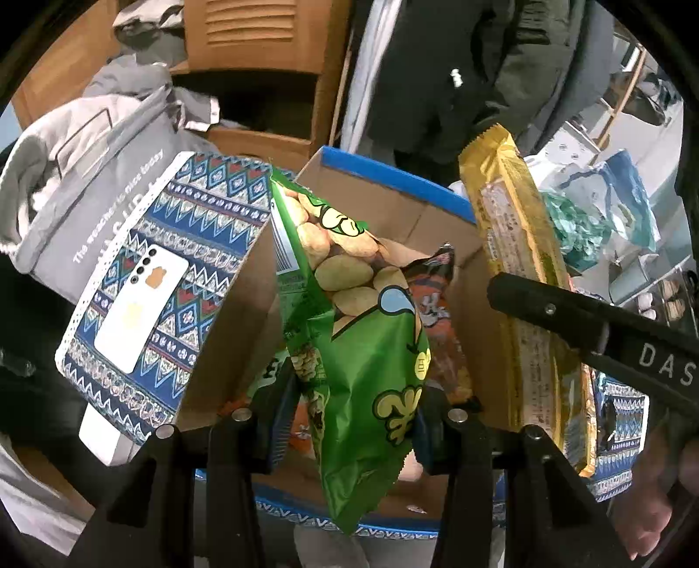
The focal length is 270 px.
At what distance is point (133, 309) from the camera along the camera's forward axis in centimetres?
24.8

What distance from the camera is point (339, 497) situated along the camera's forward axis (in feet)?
0.249

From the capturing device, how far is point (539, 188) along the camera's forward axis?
0.431 metres

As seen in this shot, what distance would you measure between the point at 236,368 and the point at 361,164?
0.234 m

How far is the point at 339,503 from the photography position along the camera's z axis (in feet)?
0.249

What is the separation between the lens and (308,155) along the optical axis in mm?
665

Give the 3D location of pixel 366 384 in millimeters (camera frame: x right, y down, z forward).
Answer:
(6, 27, 79)

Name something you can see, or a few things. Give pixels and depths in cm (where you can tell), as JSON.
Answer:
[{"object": "white phone", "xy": [140, 306], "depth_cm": 25.2}, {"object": "open cardboard box", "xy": [393, 206], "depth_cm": 29.2}, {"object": "gold pack", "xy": [510, 229], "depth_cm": 11.1}, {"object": "green peanut bag", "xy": [350, 323], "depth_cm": 8.6}, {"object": "grey bag", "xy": [96, 175]}]

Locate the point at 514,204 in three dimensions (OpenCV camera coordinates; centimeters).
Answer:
(8.2, -4.4, 10.8)

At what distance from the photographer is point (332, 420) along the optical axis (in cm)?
7.8

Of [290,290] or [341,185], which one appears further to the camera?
[341,185]

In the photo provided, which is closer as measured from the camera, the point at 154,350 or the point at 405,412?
the point at 405,412

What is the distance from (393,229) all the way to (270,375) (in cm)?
22.5

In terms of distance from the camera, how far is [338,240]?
8.5cm

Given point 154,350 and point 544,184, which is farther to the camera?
point 544,184

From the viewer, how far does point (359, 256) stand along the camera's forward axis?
0.087m

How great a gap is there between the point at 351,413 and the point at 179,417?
12.9 centimetres

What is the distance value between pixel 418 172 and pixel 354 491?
0.759 metres
